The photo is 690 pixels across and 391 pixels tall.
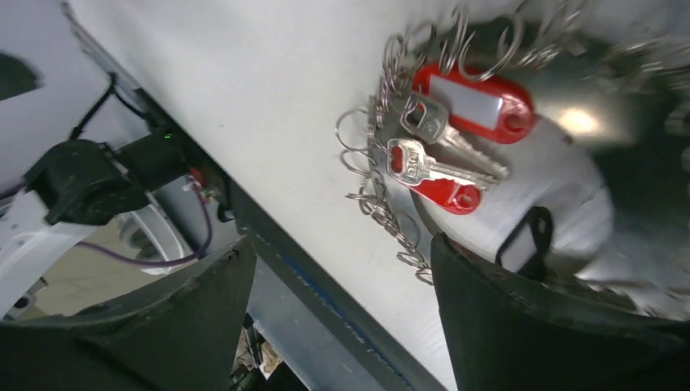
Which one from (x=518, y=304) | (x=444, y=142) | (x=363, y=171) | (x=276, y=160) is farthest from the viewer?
(x=276, y=160)

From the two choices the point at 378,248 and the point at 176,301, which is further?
the point at 378,248

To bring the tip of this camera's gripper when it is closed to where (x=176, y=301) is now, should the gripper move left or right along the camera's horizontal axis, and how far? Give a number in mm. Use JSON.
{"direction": "left", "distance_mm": 37}

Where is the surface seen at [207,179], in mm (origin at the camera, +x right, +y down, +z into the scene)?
(-168, -23, 428)

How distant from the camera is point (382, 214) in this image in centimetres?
21.9

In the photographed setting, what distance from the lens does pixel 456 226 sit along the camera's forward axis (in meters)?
0.179

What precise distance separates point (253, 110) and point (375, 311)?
193 millimetres

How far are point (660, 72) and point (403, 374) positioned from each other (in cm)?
31.0

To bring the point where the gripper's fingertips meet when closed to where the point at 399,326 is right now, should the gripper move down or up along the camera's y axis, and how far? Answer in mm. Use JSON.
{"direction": "down", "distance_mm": 85}

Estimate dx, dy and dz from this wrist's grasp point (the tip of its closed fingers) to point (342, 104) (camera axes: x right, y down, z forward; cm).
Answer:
(-0.1, -6.9, 4.4)

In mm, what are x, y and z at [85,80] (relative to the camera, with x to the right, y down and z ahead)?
(-451, -205, 603)

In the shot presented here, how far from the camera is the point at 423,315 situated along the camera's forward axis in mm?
248

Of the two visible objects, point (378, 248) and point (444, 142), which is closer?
point (444, 142)

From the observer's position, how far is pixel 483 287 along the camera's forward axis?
92 mm

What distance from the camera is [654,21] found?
0.091 m

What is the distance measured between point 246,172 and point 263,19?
16.6 cm

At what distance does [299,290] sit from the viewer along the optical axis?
0.414 metres

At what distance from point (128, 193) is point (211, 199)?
110 millimetres

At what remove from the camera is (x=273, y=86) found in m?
0.232

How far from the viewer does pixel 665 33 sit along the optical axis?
90 mm

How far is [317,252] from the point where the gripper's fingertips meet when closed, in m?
0.176

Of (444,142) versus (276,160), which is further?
(276,160)

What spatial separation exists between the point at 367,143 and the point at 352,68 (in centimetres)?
4.1

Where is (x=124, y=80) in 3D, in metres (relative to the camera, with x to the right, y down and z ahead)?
(-0.305, -0.163, 0.480)

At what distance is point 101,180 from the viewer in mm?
362

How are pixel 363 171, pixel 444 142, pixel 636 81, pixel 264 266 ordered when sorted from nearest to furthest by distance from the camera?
pixel 636 81, pixel 444 142, pixel 363 171, pixel 264 266

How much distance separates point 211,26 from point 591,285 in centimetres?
27.3
